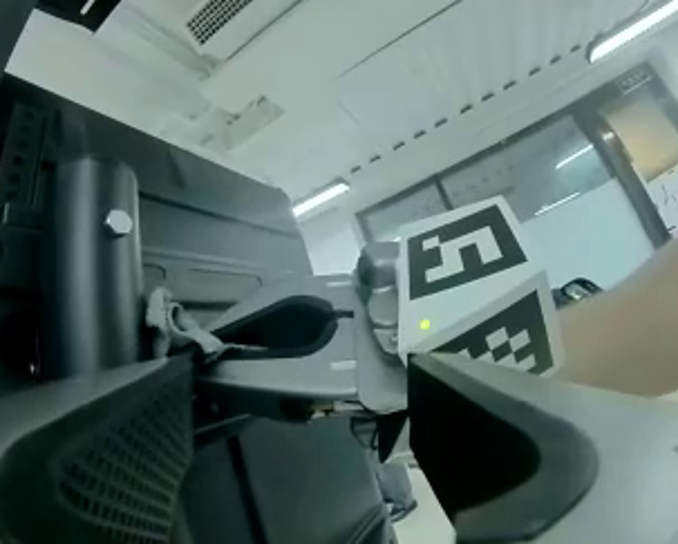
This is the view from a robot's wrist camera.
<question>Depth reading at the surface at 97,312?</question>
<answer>12.8 cm</answer>
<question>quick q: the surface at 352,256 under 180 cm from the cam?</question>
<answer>no</answer>
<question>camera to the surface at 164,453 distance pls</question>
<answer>7.6 cm</answer>
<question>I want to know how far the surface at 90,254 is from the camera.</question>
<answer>13.1 cm</answer>
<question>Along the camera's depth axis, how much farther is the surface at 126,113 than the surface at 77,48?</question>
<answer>52.0 cm</answer>
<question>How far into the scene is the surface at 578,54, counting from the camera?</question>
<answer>245.9 cm</answer>
